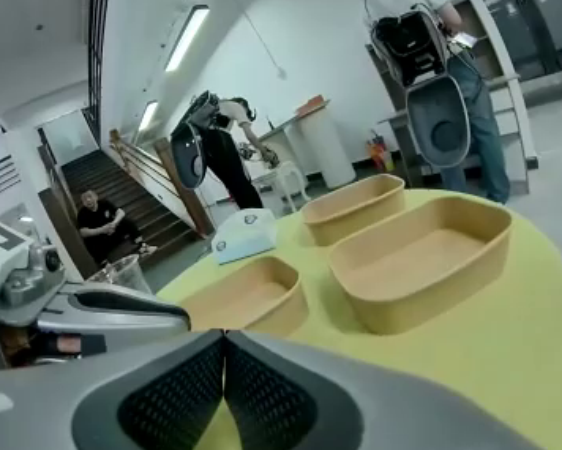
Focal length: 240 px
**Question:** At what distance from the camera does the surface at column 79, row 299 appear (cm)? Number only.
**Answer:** 13.7

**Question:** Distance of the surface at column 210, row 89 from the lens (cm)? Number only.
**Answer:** 305.3

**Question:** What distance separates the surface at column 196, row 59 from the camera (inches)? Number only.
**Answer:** 113.3

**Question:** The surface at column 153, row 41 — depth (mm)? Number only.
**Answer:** 2223

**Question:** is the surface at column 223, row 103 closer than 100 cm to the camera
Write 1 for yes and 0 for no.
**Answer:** 0

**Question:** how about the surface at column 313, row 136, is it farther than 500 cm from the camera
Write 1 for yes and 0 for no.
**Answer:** 0

